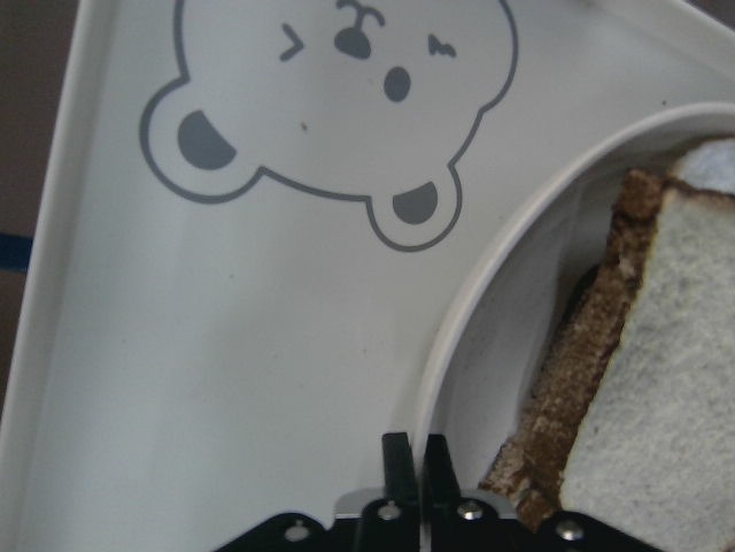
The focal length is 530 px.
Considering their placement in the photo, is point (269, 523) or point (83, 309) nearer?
point (269, 523)

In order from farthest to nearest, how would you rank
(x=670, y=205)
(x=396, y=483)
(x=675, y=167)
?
1. (x=675, y=167)
2. (x=670, y=205)
3. (x=396, y=483)

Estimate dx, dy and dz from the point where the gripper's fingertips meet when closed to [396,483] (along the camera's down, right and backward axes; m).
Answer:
(-0.008, -0.006, 0.031)

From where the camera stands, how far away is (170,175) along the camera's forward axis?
167 mm

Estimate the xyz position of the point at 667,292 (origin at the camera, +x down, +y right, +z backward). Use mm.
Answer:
(4, 87, -155)

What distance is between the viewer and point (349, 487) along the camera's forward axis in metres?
0.205

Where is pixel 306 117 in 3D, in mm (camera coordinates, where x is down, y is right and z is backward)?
(-53, -21, -177)

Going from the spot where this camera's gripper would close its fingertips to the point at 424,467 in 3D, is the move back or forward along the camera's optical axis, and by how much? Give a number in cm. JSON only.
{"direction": "back", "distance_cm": 2.1}

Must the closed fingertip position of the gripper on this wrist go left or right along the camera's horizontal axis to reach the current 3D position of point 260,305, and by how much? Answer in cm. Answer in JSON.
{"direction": "left", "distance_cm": 5.0}

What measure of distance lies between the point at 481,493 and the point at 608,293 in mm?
70

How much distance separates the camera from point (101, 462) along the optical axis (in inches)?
6.91

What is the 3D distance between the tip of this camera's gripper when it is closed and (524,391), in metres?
0.051

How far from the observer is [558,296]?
0.187 meters

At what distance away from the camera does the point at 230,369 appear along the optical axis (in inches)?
7.25

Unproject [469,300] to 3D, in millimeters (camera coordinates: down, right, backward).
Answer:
(7, 30, -160)

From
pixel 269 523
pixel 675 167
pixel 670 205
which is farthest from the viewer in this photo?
pixel 675 167

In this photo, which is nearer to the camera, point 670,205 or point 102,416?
point 670,205

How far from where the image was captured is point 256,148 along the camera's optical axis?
6.84 inches

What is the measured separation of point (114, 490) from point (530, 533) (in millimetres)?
138

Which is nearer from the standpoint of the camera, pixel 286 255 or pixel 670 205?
pixel 670 205

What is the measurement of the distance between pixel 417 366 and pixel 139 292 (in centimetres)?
10.4

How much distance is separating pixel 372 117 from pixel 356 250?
0.152 feet

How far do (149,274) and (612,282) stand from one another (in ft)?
0.466

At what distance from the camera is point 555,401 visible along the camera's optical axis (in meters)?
0.166

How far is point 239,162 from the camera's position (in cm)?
17.3

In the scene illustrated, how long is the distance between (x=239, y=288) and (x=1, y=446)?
86 millimetres

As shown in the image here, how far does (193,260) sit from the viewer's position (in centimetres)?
17.4
